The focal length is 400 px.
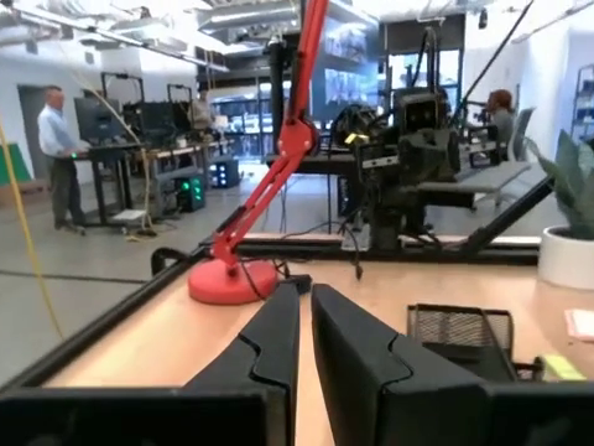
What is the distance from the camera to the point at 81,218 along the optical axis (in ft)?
13.70

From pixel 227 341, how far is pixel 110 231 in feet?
13.27

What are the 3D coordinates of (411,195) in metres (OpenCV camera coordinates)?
(0.199, -0.049, 0.724)

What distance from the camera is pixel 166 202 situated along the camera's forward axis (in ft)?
14.42

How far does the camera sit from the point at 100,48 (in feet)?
15.61

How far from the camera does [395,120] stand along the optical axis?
614 mm

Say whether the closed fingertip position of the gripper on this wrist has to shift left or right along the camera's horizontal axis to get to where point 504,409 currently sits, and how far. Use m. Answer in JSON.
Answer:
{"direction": "right", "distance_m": 0.018}

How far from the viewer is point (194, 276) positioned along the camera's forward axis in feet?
2.05

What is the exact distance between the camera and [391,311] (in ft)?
1.82

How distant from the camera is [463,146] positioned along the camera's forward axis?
57.6cm

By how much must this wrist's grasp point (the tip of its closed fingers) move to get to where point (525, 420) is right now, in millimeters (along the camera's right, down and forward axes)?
(20, -2, -72)

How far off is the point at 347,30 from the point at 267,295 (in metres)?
1.19

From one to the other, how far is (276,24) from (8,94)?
3.46m

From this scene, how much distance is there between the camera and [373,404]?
0.213ft

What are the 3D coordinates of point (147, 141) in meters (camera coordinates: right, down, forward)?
(-1.562, -0.848, 4.075)

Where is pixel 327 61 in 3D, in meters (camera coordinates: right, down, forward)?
(0.095, -0.525, 1.319)

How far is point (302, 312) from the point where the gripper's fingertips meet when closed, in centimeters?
45.6

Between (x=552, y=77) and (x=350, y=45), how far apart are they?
342.5 centimetres

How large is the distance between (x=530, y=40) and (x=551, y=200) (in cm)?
423.2

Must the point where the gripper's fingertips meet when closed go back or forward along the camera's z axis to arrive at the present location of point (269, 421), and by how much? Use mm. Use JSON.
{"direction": "back", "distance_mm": 72}

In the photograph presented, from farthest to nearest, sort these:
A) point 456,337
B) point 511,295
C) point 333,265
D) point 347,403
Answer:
point 333,265
point 511,295
point 456,337
point 347,403

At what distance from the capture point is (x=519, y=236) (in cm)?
76.5

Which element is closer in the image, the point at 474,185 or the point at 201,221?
the point at 474,185

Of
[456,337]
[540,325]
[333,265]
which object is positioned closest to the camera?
[456,337]

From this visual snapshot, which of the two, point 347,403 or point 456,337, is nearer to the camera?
point 347,403

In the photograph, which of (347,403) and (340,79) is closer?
(347,403)

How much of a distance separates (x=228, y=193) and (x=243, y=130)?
2.638ft
